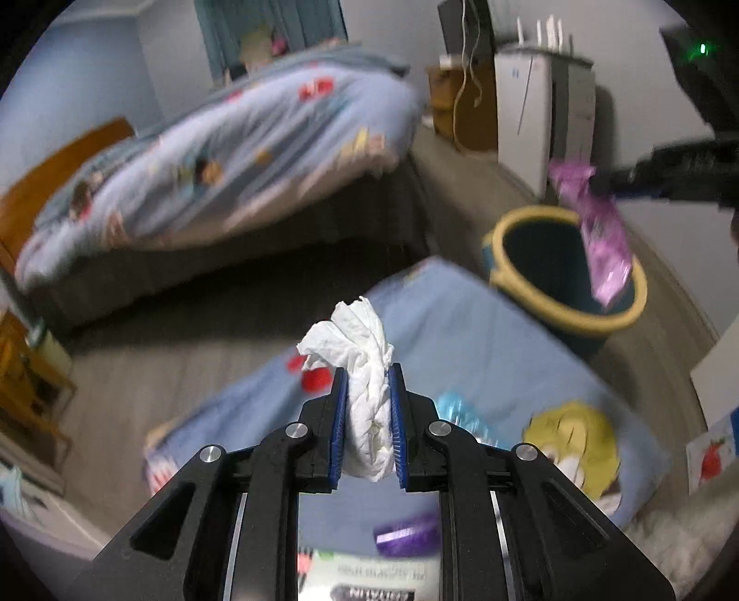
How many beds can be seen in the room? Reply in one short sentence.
There is one bed.

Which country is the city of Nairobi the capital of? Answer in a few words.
It's the capital of Kenya.

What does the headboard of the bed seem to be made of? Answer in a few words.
It looks like wood.

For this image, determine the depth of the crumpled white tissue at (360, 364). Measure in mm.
About 121 millimeters

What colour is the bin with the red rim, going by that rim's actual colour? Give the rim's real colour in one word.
Yellow

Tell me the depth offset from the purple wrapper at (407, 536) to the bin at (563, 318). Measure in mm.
About 100 millimeters

